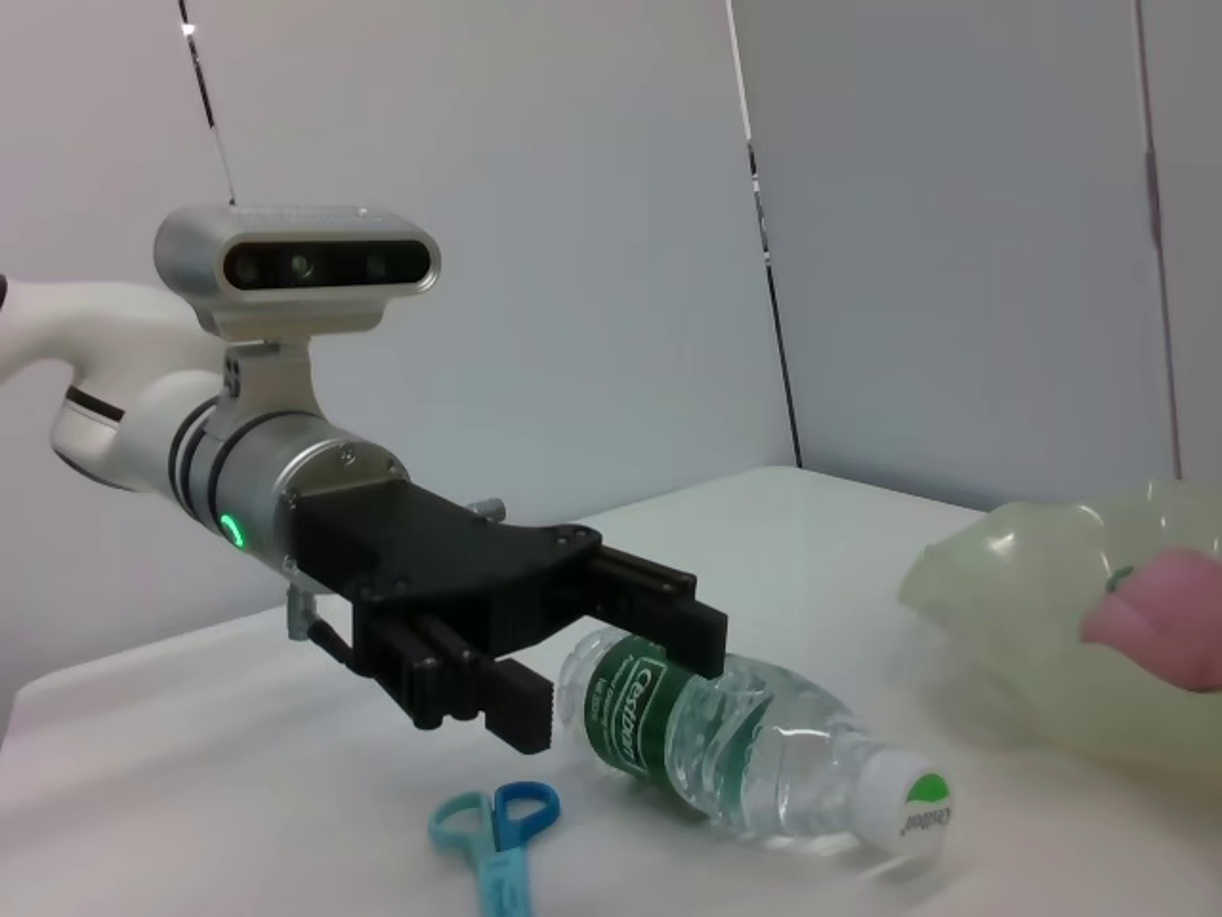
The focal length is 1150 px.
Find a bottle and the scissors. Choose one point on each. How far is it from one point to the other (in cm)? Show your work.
Bottle: at (747, 736), depth ~ 41.1 cm
Scissors: at (499, 831), depth ~ 45.8 cm
Gap across the image ~ 10.5 cm
Depth gap = 45.8 - 41.1 = 4.7 cm
Total distance = sqrt(gap across the image**2 + depth gap**2) = sqrt(10.5**2 + 4.7**2) = 11.5 cm
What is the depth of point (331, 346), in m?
0.86
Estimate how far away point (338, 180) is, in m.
0.84
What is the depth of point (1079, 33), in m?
0.61
